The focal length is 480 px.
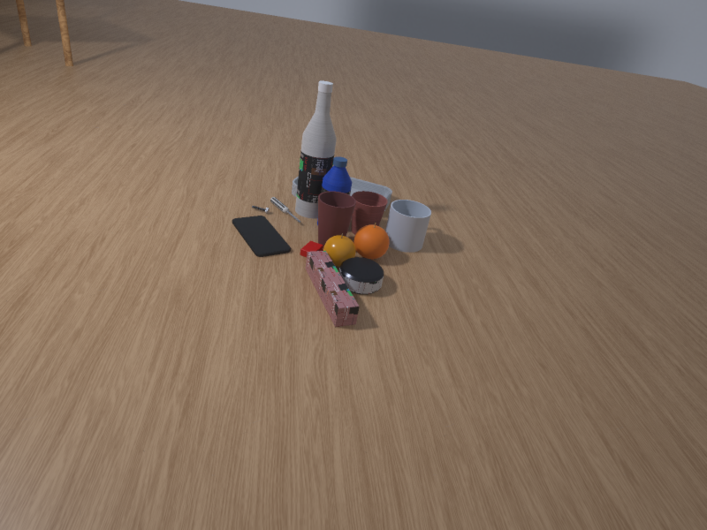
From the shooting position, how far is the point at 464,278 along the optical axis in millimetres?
1002

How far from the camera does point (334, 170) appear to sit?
1031mm

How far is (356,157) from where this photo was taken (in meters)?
1.544

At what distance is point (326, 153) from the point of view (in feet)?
3.450

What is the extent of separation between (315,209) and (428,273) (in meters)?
0.311

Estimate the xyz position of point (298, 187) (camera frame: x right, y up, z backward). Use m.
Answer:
(-0.129, 0.180, -1.112)

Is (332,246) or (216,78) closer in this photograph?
(332,246)

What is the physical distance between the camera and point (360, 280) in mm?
876

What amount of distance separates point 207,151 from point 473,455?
112.2cm

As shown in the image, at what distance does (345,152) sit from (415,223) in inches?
25.07

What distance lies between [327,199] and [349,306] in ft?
1.017

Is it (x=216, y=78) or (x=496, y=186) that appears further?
(x=216, y=78)

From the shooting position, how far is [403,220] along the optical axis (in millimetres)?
1024

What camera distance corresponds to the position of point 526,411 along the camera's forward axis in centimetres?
70.6

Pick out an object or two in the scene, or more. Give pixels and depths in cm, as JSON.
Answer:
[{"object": "box", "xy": [331, 289], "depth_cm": 82.4}, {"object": "bottle", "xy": [315, 154], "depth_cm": 104.7}, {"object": "mug", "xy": [406, 227], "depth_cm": 102.9}, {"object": "cup", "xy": [334, 215], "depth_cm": 96.3}]

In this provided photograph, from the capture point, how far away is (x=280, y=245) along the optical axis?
0.987 meters

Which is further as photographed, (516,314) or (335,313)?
(516,314)

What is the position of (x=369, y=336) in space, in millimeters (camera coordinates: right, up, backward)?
(27, -120, -795)
